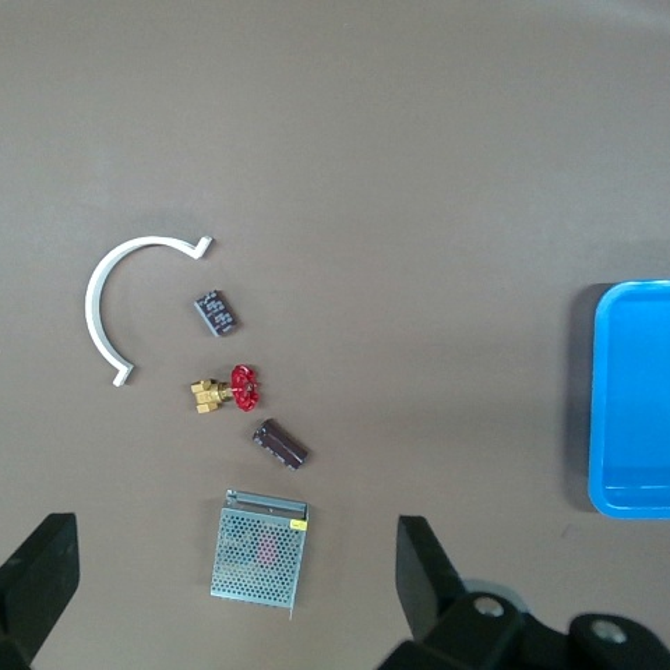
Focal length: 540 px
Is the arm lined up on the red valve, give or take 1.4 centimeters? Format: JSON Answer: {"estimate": false}
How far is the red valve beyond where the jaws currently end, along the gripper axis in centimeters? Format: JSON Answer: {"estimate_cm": 43.3}
